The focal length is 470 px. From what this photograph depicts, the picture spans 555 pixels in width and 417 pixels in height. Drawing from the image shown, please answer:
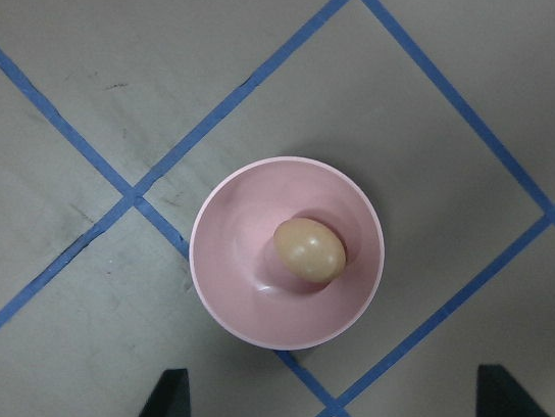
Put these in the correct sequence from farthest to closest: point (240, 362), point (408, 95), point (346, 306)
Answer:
point (240, 362), point (408, 95), point (346, 306)

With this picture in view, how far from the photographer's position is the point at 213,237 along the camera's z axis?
35.5 centimetres

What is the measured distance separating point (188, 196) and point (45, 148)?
119 millimetres

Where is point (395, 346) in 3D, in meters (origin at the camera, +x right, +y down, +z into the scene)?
(0.098, 0.115, 0.390)

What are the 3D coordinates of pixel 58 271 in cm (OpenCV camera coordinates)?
(-17.8, 5.1, 39.1)

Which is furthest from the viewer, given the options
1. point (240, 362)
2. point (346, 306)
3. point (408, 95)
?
point (240, 362)

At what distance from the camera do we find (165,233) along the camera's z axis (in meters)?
0.39

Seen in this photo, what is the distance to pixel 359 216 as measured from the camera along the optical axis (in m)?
0.34

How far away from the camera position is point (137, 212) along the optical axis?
1.263 feet

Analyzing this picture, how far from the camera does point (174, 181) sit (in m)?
0.38

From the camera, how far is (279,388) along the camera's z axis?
0.40 meters

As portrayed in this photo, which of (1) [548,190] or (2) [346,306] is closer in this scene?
(2) [346,306]

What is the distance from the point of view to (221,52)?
37.1 cm

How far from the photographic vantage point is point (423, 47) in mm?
367

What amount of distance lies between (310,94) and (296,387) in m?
0.24

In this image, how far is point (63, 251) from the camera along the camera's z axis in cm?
38.9

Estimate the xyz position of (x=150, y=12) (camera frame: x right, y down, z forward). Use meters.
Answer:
(-0.099, -0.152, 0.369)

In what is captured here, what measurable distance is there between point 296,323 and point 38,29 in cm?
30.2

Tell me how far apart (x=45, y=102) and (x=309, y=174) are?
21.7cm

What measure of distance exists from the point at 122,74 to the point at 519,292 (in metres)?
0.37

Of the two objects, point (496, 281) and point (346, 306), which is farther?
point (496, 281)

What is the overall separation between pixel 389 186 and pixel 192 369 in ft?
0.73
